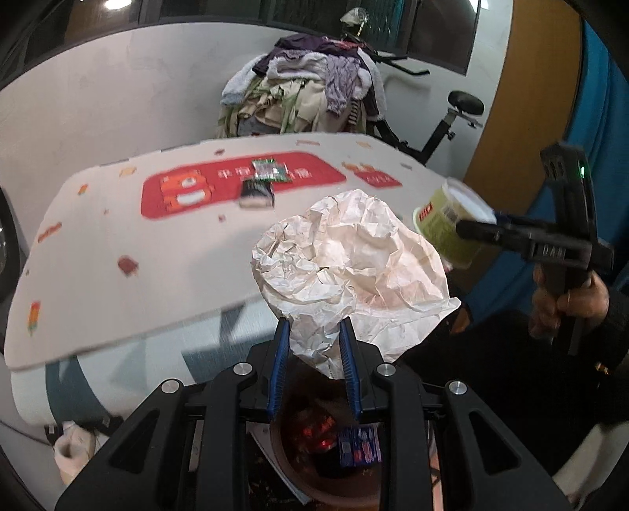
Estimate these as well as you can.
| the crumpled paper at <354, 271> ↔ the surface at <129, 324> distance (centimeters) | 21.0 |
| farther from camera (the surface at <503, 191> vs the crumpled paper at <354, 271>) | surface at <503, 191> |
| depth of the surface at <124, 201> (centimeters) | 30.9 |
